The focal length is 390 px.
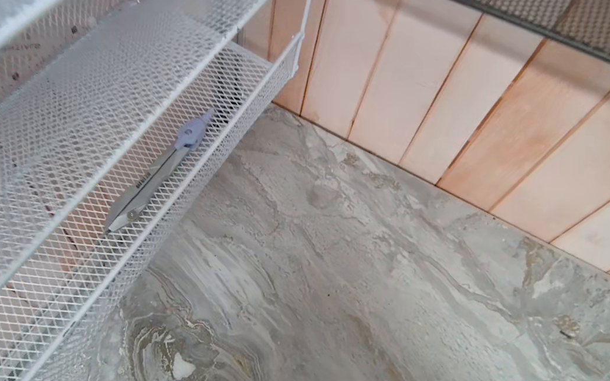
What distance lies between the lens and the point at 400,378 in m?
0.360

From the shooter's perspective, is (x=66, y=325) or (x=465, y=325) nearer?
(x=66, y=325)

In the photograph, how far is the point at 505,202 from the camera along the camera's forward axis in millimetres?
477

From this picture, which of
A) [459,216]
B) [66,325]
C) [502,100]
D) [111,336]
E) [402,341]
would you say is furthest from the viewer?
[459,216]

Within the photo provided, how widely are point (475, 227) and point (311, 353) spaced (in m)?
0.229

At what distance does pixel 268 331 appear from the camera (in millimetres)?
360

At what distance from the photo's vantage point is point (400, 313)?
1.288 feet

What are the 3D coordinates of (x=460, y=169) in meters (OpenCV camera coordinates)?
(0.170, -0.019, 0.473)

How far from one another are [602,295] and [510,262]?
0.092 metres

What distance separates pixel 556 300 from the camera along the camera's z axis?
0.428 m

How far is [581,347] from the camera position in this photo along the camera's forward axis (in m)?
0.407

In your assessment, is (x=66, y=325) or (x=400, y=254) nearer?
(x=66, y=325)

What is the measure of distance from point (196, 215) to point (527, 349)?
346 millimetres

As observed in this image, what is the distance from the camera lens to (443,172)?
48.7 centimetres

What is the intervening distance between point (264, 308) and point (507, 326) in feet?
0.776

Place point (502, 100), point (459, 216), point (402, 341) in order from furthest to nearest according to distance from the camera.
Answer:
point (459, 216)
point (502, 100)
point (402, 341)

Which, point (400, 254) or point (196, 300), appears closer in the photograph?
point (196, 300)

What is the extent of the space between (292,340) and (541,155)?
0.971ft

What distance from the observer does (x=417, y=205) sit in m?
0.461

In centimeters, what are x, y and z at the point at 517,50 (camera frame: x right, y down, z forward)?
(17.7, -10.9, 37.2)

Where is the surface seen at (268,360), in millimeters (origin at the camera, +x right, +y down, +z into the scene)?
(-34, 145, 347)

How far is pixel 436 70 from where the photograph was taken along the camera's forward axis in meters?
0.411

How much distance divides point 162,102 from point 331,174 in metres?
0.312
